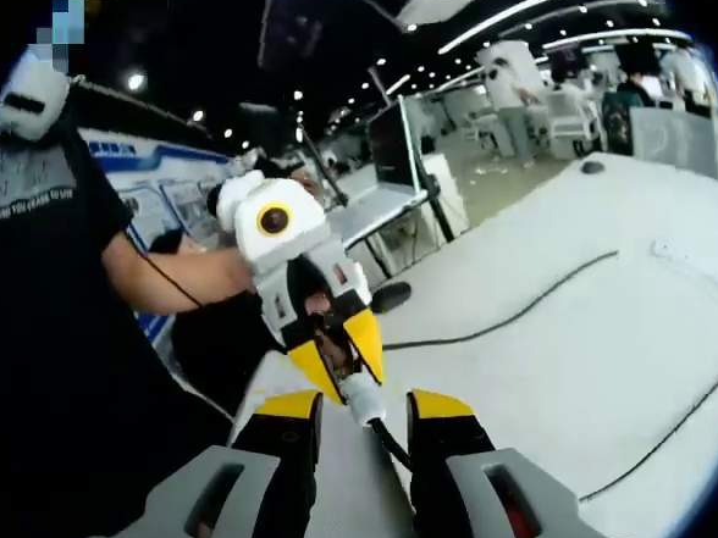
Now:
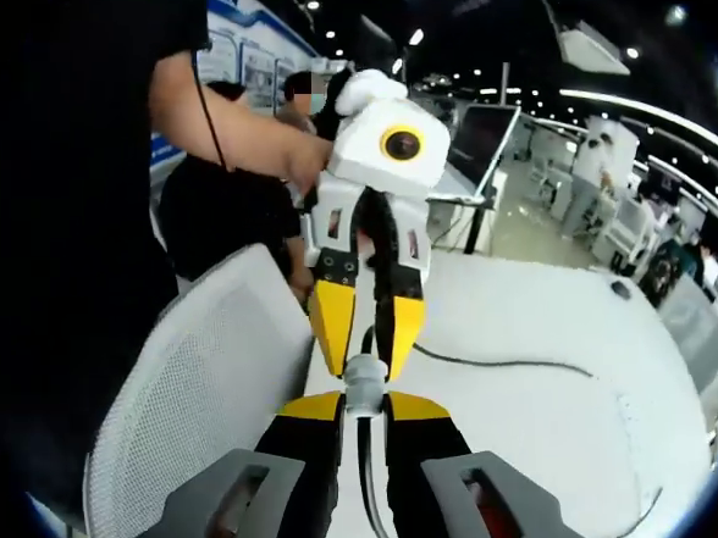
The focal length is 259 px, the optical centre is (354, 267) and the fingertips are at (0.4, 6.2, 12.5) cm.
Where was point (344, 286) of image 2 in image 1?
[306, 342]
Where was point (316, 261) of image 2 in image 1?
[284, 341]
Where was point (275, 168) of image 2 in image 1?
[231, 288]
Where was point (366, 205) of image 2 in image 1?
[297, 274]
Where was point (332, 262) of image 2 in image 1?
[290, 334]
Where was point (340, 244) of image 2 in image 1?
[289, 318]
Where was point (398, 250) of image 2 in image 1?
[330, 287]
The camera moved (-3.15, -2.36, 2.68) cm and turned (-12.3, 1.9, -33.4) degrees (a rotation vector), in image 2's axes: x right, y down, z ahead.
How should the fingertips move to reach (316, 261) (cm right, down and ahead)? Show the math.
Same point in image 1: (284, 341)
Lens distortion: too large to triangulate
Estimated depth ≈ 14.7 cm
Right of the camera = (x - centre x) · depth / focal length = (316 - 354) · 14.7 / 259 = -2.2 cm
Down from the camera = (y - centre y) · depth / focal length = (261 - 267) · 14.7 / 259 = -0.3 cm
Offset = (right, down, depth) - fingertips = (-2.2, -0.3, 14.7) - (0.4, 6.2, 12.5) = (-2.6, -6.5, 2.2) cm
Between the fingers? no
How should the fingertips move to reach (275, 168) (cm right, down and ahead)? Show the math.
Same point in image 1: (231, 288)
Lens distortion: too large to triangulate
Estimated depth ≈ 25.0 cm
Right of the camera ≈ -8.4 cm
Down from the camera ≈ -10.5 cm
Offset = (right, down, depth) - fingertips = (-8.4, -10.5, 25.0) - (0.4, 6.2, 12.5) = (-8.8, -16.7, 12.5) cm
Between the fingers? no
